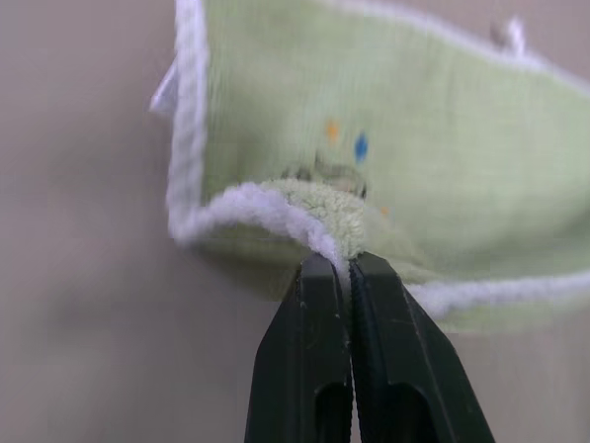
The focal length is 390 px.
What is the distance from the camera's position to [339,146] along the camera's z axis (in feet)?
0.526

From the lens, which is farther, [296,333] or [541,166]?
[541,166]

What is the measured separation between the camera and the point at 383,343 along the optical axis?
0.066 metres

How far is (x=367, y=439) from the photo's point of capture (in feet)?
0.233

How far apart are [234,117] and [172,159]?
26 millimetres

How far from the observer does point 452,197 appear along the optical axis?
0.636 feet

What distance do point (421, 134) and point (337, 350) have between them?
150 mm

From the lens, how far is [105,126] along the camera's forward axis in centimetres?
12.5

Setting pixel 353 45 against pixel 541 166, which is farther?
pixel 541 166

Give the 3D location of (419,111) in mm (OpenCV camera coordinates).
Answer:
(60, -53, 187)

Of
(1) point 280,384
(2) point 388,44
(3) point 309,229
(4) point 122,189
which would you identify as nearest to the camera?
(1) point 280,384

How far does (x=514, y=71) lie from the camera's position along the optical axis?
0.241 metres

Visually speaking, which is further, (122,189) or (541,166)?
(541,166)

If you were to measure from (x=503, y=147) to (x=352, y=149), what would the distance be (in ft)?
0.369

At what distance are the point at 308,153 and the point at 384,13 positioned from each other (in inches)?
3.52

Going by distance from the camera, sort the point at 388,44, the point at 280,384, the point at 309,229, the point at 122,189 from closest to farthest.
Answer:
the point at 280,384 < the point at 309,229 < the point at 122,189 < the point at 388,44

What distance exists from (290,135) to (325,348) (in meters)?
0.104

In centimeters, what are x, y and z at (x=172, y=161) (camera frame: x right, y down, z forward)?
(-4.0, -2.0, 12.8)

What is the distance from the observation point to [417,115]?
0.186 m

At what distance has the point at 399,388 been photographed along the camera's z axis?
60 millimetres

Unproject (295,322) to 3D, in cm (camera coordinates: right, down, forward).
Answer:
(0.0, 1.8, 6.7)

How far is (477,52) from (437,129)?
7.0cm

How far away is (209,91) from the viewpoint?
12.7 cm
